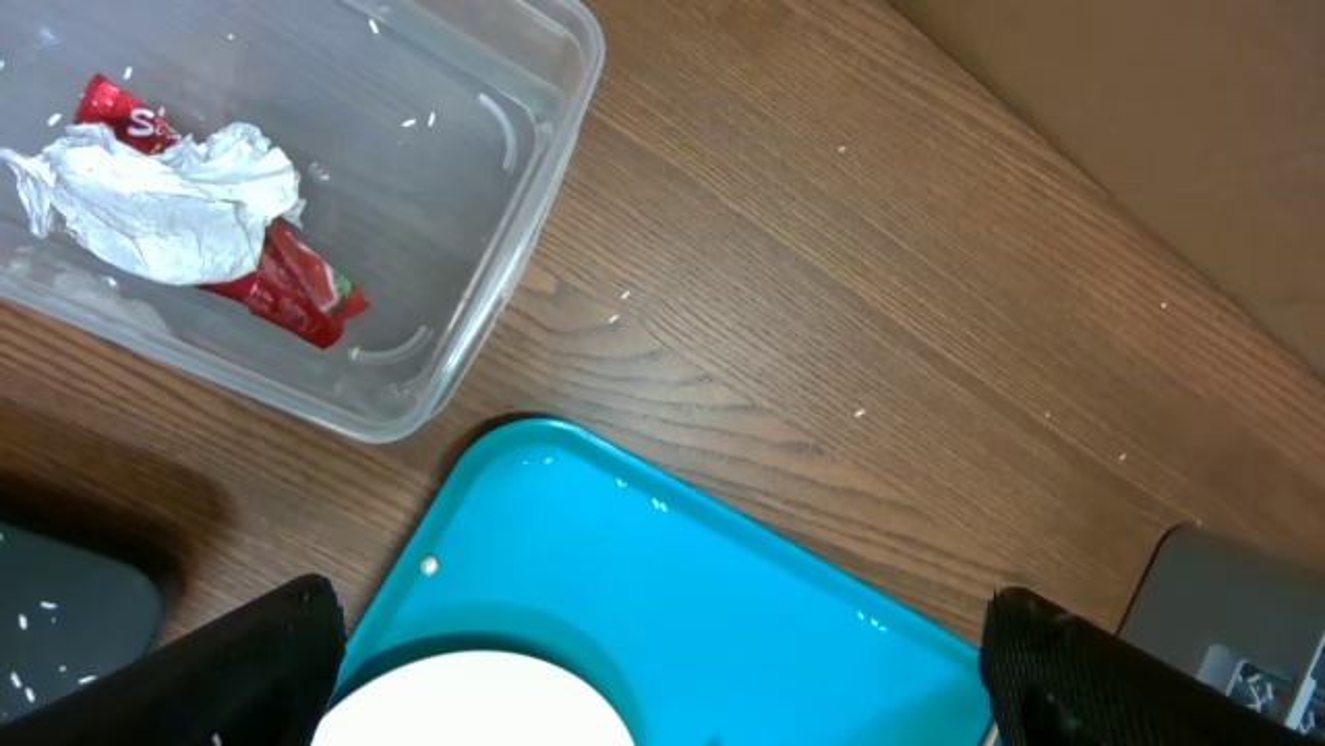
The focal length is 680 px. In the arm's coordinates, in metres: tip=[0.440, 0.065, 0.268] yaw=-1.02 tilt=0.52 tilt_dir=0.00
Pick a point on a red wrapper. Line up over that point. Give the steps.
Red wrapper: pixel (297, 293)
Spot straight below the gripper: (515, 430)
Offset right in the picture ≈ -0.097 m
Offset up in the picture ≈ 0.065 m
Picture right, in the arm's axes = (cos(yaw), sin(yaw)) = (cos(-1.02), sin(-1.02)) = (0.523, -0.852)
Picture up, in the arm's axes = (-sin(yaw), cos(yaw)) = (0.852, 0.523)
Move = offset right · picture right + offset up · picture up = -0.097 · (0.523, -0.852) + 0.065 · (0.852, 0.523) = (0.005, 0.117) m
New position = tip + move = (0.440, 0.065) + (0.005, 0.117) = (0.445, 0.182) m
Length of the move = √(0.005² + 0.117²) = 0.117 m
Already lined up (within 0.02 m)? 0.117 ≥ 0.02, so no
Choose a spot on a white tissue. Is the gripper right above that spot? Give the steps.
White tissue: pixel (168, 210)
Spot straight below the gripper: (515, 430)
Offset right in the picture ≈ -0.139 m
Offset up in the picture ≈ 0.095 m
Picture right, in the arm's axes = (cos(yaw), sin(yaw)) = (cos(-1.02), sin(-1.02)) = (0.523, -0.852)
Picture up, in the arm's axes = (-sin(yaw), cos(yaw)) = (0.852, 0.523)
Move = offset right · picture right + offset up · picture up = -0.139 · (0.523, -0.852) + 0.095 · (0.852, 0.523) = (0.008, 0.168) m
New position = tip + move = (0.440, 0.065) + (0.008, 0.168) = (0.448, 0.233) m
Length of the move = √(0.008² + 0.168²) = 0.168 m
Lined up (within 0.02 m)? 0.168 ≥ 0.02, so no
